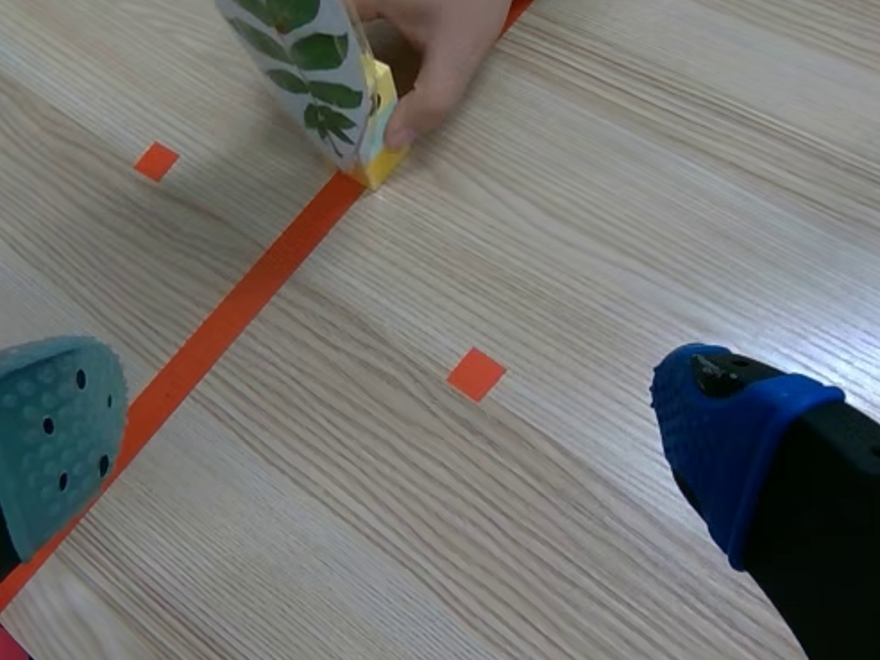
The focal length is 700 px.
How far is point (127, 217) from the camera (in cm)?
37.1
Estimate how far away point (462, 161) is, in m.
0.359
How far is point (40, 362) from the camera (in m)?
0.095
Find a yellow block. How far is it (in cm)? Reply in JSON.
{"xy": [378, 158], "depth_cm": 34.5}
